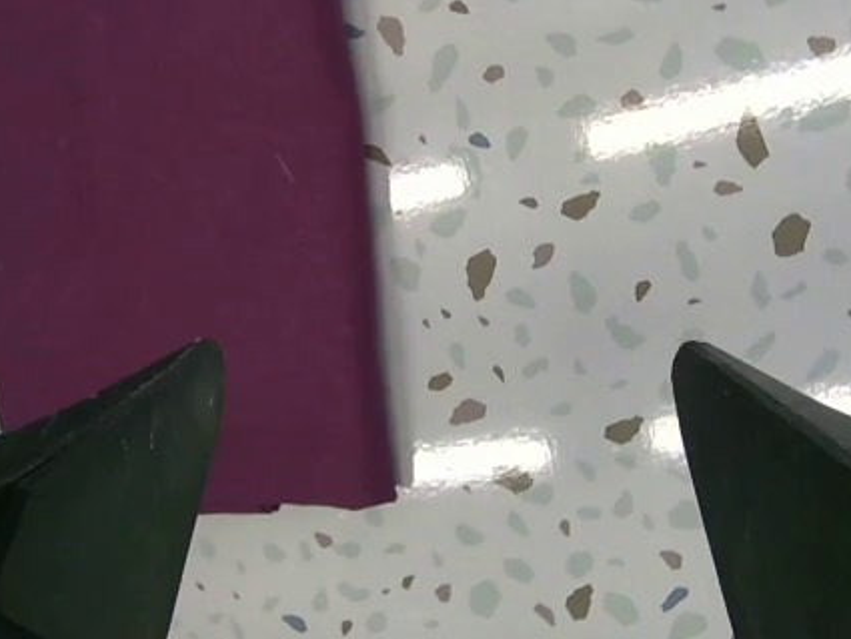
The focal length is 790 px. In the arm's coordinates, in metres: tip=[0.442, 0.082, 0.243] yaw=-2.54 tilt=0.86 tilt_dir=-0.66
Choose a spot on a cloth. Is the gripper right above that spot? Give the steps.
Cloth: at (133, 53)
Going straight down, the gripper lands at: (618, 273)
Offset right in the picture ≈ -0.231 m
Offset up in the picture ≈ 0.107 m
Picture right, in the arm's axes = (cos(yaw), sin(yaw)) = (cos(-2.54), sin(-2.54)) = (-0.824, -0.566)
Picture up, in the arm's axes = (-sin(yaw), cos(yaw)) = (0.566, -0.824)
Move = offset right × picture right + offset up × picture up = -0.231 × (-0.824, -0.566) + 0.107 × (0.566, -0.824) = (0.251, 0.043) m
New position = tip + move = (0.442, 0.082) + (0.251, 0.043) = (0.693, 0.125) m
Distance to move = √(0.251² + 0.043²) = 0.255 m
Lined up (within 0.02 m)? 0.255 ≥ 0.02, so no
